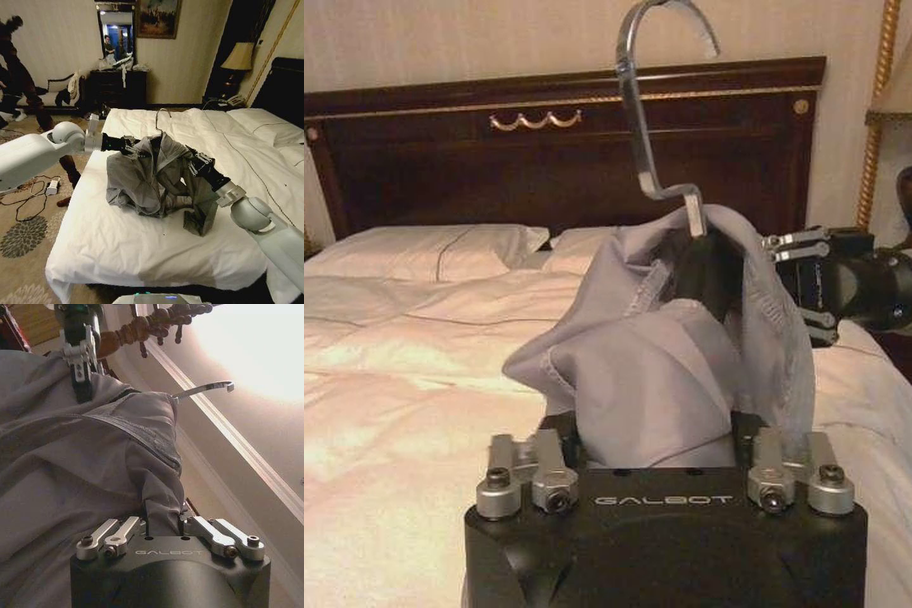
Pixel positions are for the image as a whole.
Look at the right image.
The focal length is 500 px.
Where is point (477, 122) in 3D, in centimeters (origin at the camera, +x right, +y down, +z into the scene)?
(-48.5, -67.4, 186.6)

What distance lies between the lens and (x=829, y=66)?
160.7 cm

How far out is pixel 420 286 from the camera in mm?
1409

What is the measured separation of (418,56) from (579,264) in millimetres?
1079

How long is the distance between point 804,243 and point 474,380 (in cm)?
76.8

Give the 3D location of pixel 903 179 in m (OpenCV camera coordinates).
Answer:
(0.898, -0.379, 1.484)

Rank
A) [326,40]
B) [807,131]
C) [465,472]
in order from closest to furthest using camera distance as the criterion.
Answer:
[465,472], [807,131], [326,40]

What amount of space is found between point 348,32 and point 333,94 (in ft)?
0.765

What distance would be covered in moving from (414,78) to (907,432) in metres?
1.964

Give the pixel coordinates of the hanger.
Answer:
(710, 273)

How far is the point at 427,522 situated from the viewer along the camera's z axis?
2.210 feet

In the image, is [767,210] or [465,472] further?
[767,210]

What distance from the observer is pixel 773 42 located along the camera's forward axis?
1615 mm

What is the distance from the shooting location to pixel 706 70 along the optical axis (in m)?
1.631

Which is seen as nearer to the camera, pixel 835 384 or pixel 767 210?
pixel 835 384

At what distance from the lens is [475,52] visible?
71.83 inches

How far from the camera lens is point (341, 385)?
1017 mm

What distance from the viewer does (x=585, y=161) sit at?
6.059ft
